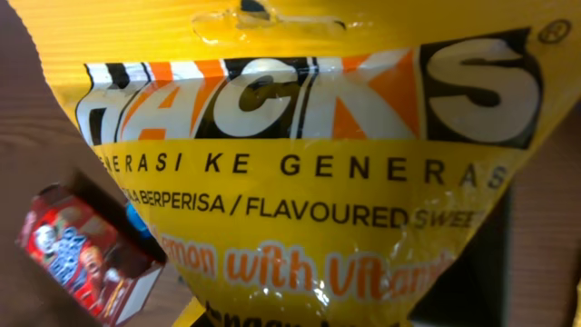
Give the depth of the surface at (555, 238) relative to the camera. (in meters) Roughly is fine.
0.21 meters
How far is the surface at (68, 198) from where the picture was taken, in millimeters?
299 millimeters
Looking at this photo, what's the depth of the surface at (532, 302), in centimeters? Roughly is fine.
21 centimeters
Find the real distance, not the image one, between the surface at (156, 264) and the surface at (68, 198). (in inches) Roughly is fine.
5 inches
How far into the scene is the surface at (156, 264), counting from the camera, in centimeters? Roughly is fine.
28 centimeters
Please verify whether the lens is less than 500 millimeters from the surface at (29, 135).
Yes
